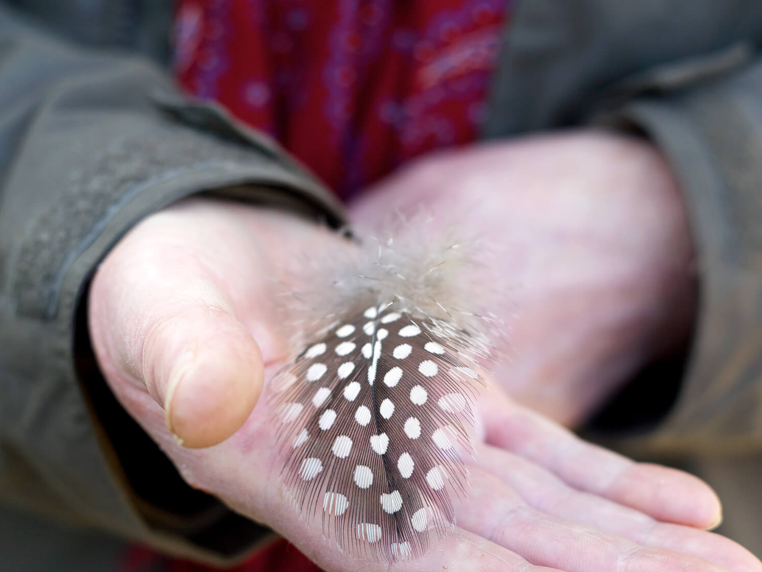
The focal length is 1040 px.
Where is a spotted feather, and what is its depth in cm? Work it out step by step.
Location: (381, 426)
Edge pixels: (358, 552), (402, 301)
Size in the image = √((402 - 358)² + (552 - 301)²) = 255 px
Actual size ≈ 6.3 cm
Depth = focal length · actual size / size in the image = 1040 · 6.3 / 255 = 25.7 cm
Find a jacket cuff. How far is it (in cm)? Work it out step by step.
Location: (57, 317)
Edge pixels: (107, 529), (165, 94)
Size in the image = √((165 - 107)² + (529 - 94)²) = 439 px
Actual size ≈ 11.6 cm
Depth = focal length · actual size / size in the image = 1040 · 11.6 / 439 = 27.5 cm
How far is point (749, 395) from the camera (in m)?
0.316
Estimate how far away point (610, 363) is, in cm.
34.6
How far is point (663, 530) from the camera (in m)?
0.252
